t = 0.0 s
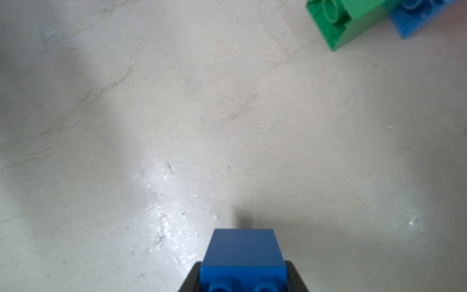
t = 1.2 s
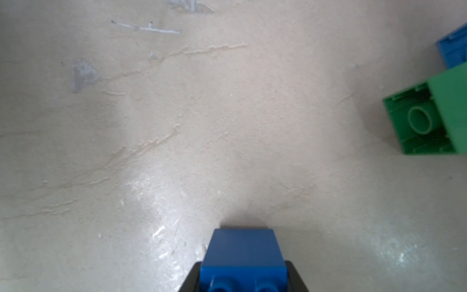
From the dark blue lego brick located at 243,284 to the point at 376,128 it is 4.0 inches.
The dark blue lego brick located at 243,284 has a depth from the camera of 3.1 inches.
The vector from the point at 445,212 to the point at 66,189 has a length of 8.3 inches.
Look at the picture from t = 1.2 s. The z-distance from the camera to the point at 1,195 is 5.2 inches.
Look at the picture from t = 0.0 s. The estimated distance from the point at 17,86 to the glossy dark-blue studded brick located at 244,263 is 7.2 inches.
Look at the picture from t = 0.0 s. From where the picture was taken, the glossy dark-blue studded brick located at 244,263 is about 3.2 inches away.
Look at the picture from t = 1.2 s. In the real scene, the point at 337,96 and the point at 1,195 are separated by 7.8 inches, point to point.
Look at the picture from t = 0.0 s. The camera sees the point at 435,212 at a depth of 4.8 inches.
